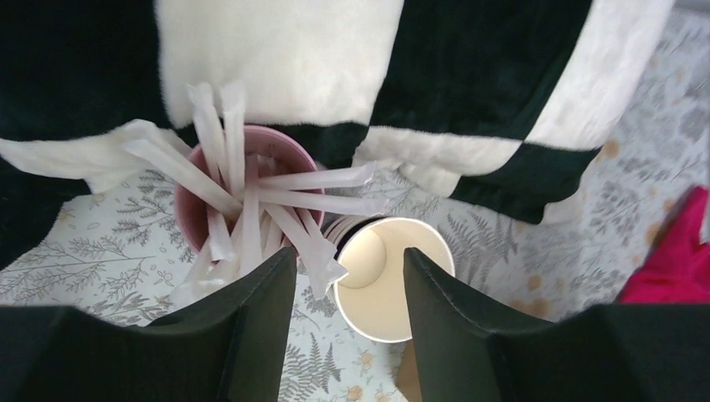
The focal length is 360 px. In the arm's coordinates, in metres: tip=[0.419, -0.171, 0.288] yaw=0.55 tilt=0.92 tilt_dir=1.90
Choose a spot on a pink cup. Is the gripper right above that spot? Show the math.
Pink cup: pixel (267, 142)
Where the gripper would land: (312, 234)
Error right in the picture ≈ -0.028 m
Error up in the picture ≈ 0.067 m
Picture right, in the arm's axes = (cos(yaw), sin(yaw)) = (cos(0.55), sin(0.55)) = (0.853, 0.523)
Picture up, in the arm's axes = (-sin(yaw), cos(yaw)) = (-0.523, 0.853)
Move = error right × picture right + error up × picture up = -0.028 × (0.853, 0.523) + 0.067 × (-0.523, 0.853) = (-0.059, 0.043) m
New position = tip + move = (0.419, -0.171) + (-0.059, 0.043) = (0.360, -0.128) m
Distance to move = √((-0.059)² + 0.043²) = 0.073 m
Lined up (within 0.02 m)? 0.073 ≥ 0.02, so no
